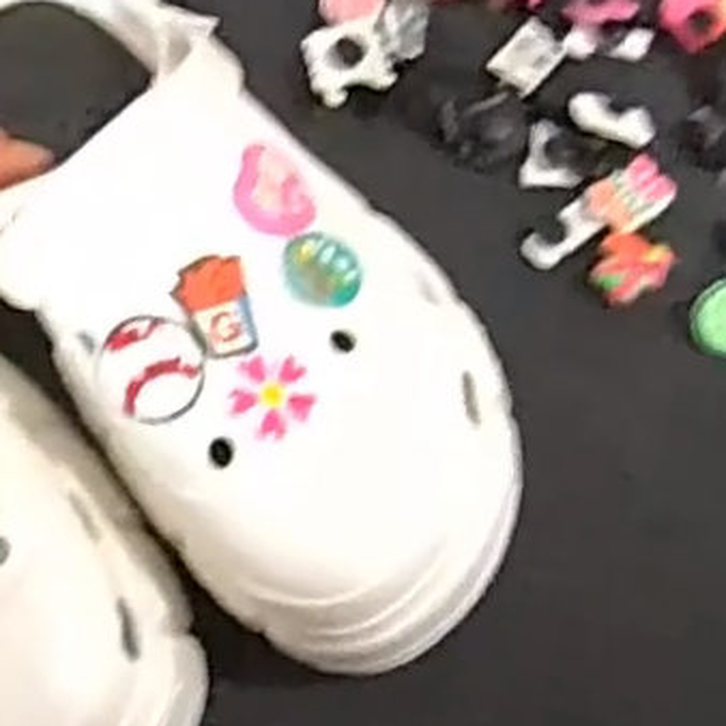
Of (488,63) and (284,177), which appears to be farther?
(488,63)

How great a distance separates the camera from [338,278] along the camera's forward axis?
34.9 centimetres

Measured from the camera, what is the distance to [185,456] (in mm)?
331

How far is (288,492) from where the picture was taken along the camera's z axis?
12.82 inches

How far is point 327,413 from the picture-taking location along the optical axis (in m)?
0.332

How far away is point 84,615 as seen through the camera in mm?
334

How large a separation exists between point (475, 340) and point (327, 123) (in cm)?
13.1

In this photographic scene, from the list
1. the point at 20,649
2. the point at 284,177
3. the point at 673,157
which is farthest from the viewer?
the point at 673,157

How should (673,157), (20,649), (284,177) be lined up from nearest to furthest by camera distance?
(20,649), (284,177), (673,157)

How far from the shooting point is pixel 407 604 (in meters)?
0.333

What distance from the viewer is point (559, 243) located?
0.434m

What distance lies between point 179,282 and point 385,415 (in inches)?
2.55

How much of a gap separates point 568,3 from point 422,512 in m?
0.236

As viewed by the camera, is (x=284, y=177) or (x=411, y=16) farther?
(x=411, y=16)

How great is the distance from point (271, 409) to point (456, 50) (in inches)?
7.85

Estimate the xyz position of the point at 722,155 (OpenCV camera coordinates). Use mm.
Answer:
(132, -75, 443)

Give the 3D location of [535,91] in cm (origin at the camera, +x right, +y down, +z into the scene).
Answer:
(6.5, -9.9, 45.9)

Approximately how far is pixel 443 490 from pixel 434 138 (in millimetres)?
170

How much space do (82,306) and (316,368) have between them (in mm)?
64

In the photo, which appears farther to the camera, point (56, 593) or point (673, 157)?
point (673, 157)

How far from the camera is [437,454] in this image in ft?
1.107

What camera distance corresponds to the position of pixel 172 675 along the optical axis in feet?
1.122

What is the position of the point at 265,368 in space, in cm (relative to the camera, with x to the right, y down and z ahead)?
(-2.6, 0.2, 33.2)
